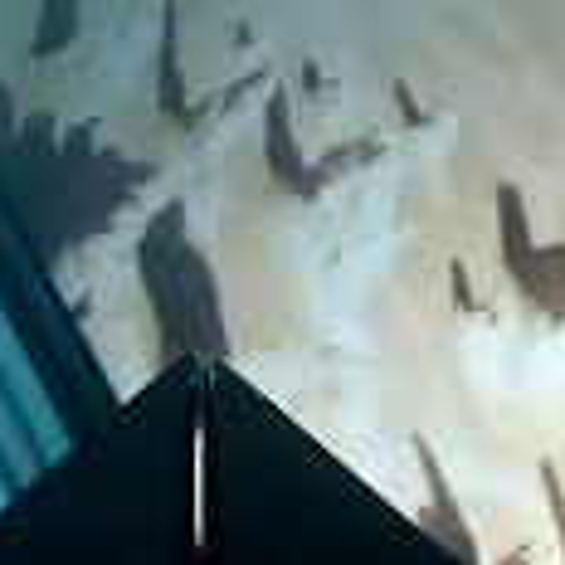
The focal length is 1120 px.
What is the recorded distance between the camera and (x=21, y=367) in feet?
1.892

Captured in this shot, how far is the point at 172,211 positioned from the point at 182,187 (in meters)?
0.015

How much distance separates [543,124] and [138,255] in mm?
210

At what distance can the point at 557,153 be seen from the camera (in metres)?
0.519

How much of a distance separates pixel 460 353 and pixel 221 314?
0.120 m

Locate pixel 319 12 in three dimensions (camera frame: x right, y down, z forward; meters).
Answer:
(0.020, -0.146, 0.603)

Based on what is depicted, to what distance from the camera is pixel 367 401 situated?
504 mm

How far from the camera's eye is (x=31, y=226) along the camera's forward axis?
615 mm

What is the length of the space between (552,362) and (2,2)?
1.385 ft

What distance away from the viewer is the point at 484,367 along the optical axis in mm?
491

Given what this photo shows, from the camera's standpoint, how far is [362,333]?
20.37 inches

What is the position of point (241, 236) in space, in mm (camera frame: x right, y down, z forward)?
(-21, -23, 563)

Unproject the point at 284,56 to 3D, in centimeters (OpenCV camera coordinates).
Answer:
(0.1, -12.2, 60.0)

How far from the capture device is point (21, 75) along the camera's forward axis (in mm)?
668

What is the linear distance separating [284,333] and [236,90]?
0.150 metres

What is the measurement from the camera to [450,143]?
1.774 ft

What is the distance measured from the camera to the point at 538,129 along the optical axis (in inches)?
20.75

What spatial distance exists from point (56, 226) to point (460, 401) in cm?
24.7
